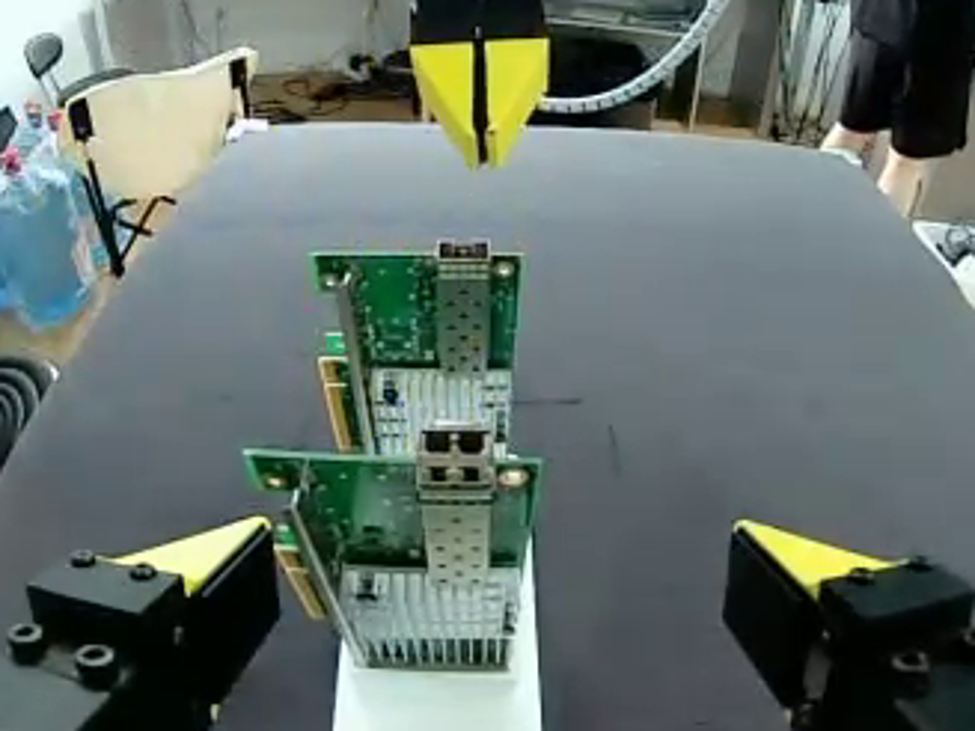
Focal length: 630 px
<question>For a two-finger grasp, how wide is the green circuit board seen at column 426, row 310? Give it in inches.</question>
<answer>Approx. 2.1 in.</answer>
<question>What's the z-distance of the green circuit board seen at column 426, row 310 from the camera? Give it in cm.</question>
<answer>Approx. 19.8 cm.</answer>
